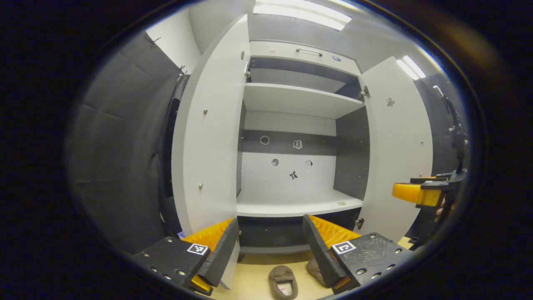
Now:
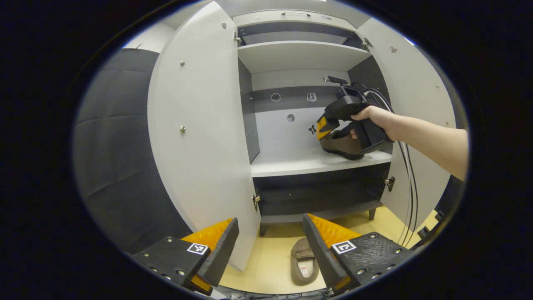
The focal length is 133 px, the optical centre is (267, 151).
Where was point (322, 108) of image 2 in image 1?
[305, 156]
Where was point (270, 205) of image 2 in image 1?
[245, 241]
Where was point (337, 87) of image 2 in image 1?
[323, 136]
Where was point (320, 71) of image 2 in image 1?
[311, 118]
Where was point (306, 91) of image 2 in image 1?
[293, 138]
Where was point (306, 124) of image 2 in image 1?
[288, 169]
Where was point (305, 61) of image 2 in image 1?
[299, 108]
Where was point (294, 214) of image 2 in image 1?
[270, 247]
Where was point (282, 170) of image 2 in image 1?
[264, 214]
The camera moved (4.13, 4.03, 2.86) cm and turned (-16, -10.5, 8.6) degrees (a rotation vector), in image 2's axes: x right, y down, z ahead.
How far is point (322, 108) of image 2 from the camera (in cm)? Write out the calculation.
Same point in image 1: (305, 156)
Lens distortion: too large to triangulate
Depth ≈ 57.7 cm
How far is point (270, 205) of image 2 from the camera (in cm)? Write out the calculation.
Same point in image 1: (245, 241)
Lens distortion: too large to triangulate
Depth ≈ 50.2 cm
